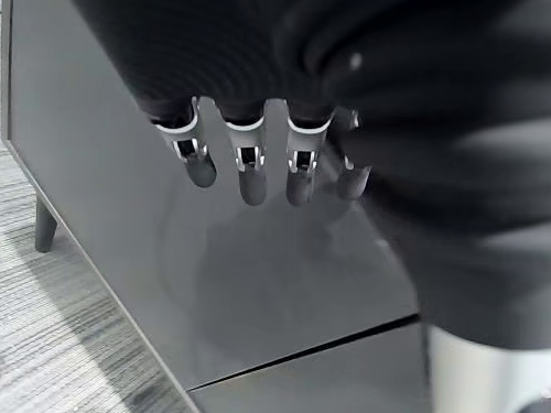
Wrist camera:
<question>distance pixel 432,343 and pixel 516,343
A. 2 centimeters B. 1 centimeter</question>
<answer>A.</answer>
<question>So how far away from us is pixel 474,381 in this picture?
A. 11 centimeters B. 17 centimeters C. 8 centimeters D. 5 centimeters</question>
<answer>C.</answer>
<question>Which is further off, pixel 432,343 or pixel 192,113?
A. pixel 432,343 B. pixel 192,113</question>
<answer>B.</answer>
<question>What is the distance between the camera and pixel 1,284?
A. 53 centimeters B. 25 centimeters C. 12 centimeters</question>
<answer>A.</answer>
